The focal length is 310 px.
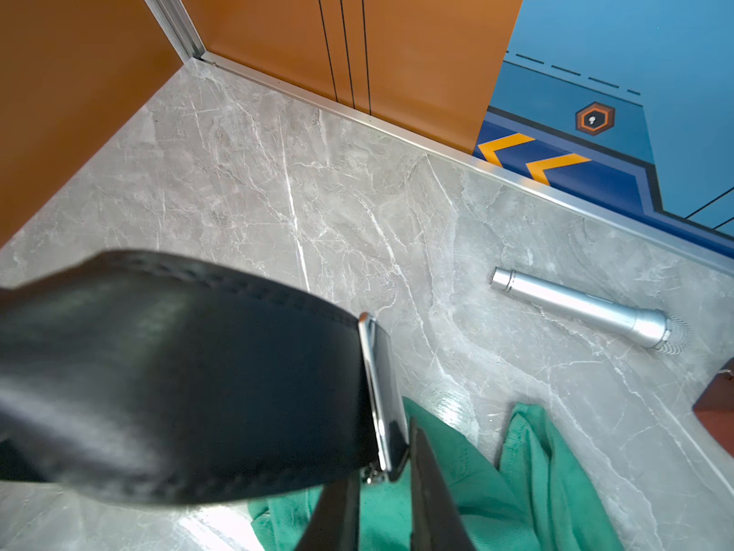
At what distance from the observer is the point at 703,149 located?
346mm

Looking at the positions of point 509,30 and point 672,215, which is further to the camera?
point 672,215

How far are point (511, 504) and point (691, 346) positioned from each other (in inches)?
12.45

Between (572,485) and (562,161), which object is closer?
(572,485)

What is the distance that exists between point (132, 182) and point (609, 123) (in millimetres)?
719

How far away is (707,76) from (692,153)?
0.095 meters

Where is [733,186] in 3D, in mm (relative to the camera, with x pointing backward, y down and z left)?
(-359, -105, -465)

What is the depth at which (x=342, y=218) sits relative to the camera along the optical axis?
482mm

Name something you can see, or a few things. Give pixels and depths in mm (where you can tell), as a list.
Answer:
- silver buckle (377, 391)
- silver microphone (584, 311): 380 mm
- belt (169, 373)

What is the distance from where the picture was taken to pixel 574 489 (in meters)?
0.323

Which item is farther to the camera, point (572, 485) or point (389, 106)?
point (389, 106)

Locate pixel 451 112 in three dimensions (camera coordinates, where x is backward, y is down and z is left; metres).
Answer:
(-0.483, -0.244, -0.136)

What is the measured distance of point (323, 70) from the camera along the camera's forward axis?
548mm

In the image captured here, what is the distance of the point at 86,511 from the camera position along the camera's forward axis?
1.241ft

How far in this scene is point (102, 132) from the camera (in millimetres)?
579

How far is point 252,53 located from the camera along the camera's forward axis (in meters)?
0.601

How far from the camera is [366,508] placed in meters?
0.300

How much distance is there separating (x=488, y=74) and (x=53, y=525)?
731mm
